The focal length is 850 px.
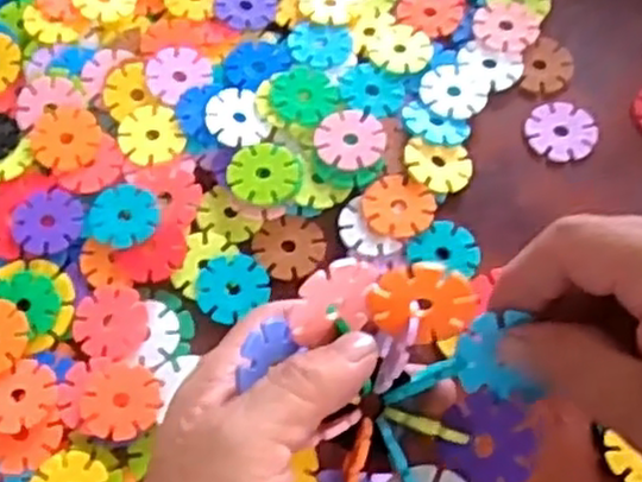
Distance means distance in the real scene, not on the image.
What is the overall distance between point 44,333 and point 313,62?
182 millimetres

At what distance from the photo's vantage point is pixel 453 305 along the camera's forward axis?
0.267 metres

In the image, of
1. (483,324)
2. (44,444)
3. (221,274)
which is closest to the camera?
(483,324)

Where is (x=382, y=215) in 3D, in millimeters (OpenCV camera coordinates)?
(27, -11, 381)

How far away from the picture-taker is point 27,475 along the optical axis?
32.2cm

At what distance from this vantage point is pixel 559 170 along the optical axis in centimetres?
40.5

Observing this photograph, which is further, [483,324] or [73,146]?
[73,146]

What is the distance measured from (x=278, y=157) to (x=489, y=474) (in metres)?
0.180

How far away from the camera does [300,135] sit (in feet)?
1.315

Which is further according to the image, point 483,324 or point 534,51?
point 534,51

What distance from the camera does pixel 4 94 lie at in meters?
0.403

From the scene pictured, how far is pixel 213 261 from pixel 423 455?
139mm

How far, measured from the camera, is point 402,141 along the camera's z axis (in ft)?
1.304

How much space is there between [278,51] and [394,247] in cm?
11.8

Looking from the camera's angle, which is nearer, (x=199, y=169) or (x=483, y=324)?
(x=483, y=324)

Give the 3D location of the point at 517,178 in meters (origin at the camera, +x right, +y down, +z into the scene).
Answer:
(0.089, -0.028, 0.400)

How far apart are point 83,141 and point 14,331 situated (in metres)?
0.096

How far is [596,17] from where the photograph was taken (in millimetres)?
448

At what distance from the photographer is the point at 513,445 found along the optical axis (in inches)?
10.46

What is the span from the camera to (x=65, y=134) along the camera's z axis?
0.389 metres

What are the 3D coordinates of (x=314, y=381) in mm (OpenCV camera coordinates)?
(-2, 40, 240)

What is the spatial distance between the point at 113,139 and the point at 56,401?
127 mm

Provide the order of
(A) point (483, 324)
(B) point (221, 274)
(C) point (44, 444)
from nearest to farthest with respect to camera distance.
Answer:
(A) point (483, 324), (C) point (44, 444), (B) point (221, 274)
